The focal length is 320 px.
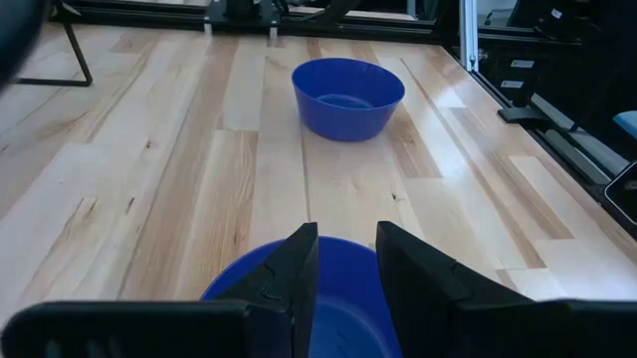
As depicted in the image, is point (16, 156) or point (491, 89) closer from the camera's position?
point (16, 156)

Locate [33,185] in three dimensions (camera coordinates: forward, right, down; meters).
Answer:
(0.255, -0.230, 0.003)

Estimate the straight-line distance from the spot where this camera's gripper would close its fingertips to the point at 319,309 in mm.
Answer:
106

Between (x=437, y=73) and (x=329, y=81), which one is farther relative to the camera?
(x=437, y=73)

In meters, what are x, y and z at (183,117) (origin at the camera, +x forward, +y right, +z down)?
(0.347, -0.148, -0.069)

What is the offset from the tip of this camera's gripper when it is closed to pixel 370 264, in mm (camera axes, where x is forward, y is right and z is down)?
(73, 18, 27)

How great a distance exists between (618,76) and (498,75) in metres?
1.827

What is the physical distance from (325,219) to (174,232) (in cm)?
11.3

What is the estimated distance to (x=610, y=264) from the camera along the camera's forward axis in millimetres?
248

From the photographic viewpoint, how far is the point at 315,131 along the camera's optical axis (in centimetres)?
34.0

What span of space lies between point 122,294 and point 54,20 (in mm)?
549

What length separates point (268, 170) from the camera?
0.295m

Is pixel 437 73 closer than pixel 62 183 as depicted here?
No

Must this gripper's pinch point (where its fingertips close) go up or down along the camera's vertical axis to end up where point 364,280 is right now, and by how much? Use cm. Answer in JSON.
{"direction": "down", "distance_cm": 3.8}

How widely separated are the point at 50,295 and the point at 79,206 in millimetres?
76

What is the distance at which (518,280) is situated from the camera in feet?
0.751

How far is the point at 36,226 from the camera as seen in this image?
0.747ft

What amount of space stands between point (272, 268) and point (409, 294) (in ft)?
0.112

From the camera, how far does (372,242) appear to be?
0.244 metres

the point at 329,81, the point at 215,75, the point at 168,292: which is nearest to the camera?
the point at 168,292

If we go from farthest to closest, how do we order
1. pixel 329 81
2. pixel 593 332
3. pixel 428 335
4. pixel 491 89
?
pixel 491 89 → pixel 329 81 → pixel 428 335 → pixel 593 332

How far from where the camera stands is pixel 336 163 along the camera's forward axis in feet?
1.020

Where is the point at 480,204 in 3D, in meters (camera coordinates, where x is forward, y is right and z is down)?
(0.286, 0.142, 0.020)

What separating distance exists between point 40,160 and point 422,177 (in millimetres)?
343

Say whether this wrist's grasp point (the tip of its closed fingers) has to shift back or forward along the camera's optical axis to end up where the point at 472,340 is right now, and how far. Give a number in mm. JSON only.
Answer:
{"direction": "back", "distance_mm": 57}

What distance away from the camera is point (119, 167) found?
0.280 meters

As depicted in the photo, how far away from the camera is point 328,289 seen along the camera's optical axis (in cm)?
19.8
